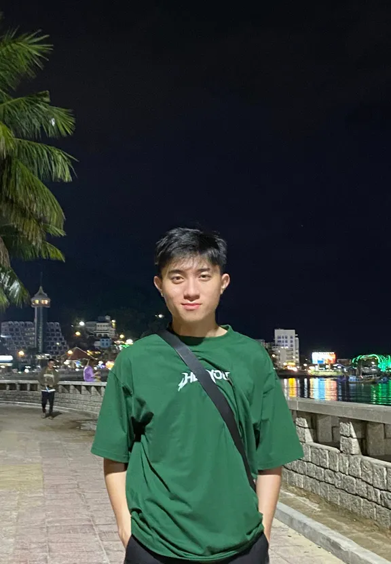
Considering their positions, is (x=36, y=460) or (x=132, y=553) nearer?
(x=132, y=553)

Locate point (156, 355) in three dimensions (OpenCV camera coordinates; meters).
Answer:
(-0.14, 0.27, 2.33)

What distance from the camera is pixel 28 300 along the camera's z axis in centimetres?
2084

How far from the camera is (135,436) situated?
7.84ft

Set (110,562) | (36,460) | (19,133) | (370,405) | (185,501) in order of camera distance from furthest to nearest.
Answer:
1. (19,133)
2. (36,460)
3. (370,405)
4. (110,562)
5. (185,501)

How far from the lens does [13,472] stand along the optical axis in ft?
34.2

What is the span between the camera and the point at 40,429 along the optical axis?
1750 cm

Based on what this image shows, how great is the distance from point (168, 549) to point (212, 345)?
0.74 metres

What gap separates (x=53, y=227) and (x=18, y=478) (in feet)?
31.3

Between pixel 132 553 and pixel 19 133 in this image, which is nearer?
pixel 132 553

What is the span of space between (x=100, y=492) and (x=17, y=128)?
10031 mm

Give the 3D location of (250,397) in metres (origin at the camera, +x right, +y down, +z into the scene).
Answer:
(0.20, 0.43, 2.35)

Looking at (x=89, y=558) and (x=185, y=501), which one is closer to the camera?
(x=185, y=501)

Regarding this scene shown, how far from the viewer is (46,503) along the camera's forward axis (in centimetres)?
804

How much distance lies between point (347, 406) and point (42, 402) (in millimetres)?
16146

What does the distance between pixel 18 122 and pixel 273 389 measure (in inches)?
565

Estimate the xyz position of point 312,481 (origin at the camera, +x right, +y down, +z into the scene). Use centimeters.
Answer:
(149, 255, 801)

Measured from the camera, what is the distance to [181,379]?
2266mm

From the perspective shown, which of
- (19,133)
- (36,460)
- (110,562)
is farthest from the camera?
(19,133)

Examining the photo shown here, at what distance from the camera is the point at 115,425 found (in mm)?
2354

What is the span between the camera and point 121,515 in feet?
7.57

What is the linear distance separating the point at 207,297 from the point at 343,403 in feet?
17.7

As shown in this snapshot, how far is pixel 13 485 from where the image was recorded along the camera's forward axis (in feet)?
30.4
